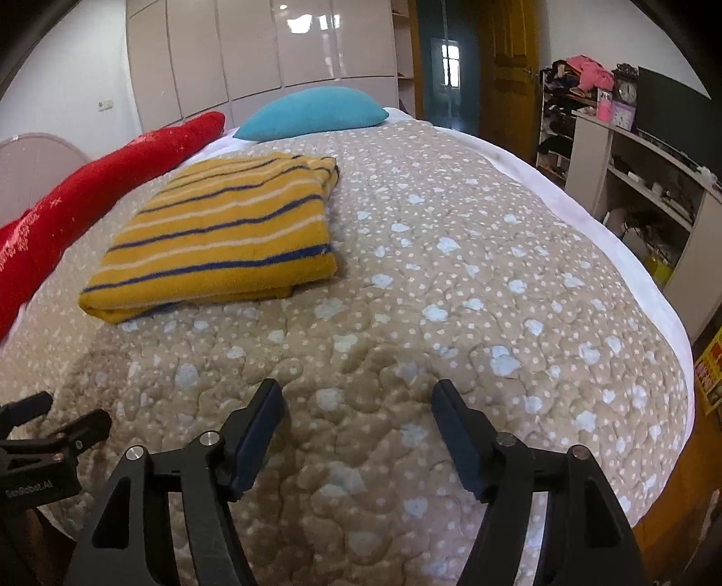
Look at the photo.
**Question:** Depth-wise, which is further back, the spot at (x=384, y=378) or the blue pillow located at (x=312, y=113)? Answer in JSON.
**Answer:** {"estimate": "blue pillow located at (x=312, y=113)"}

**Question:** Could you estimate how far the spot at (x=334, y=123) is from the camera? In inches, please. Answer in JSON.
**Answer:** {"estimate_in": 24.2}

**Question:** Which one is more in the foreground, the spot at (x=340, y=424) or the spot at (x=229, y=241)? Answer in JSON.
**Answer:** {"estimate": "spot at (x=340, y=424)"}

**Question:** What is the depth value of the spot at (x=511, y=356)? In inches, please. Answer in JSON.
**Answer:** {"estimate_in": 5.2}

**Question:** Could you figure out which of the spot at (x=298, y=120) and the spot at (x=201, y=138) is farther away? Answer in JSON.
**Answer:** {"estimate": "spot at (x=201, y=138)"}

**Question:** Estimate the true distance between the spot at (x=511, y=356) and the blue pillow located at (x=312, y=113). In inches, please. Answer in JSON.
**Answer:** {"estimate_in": 30.0}

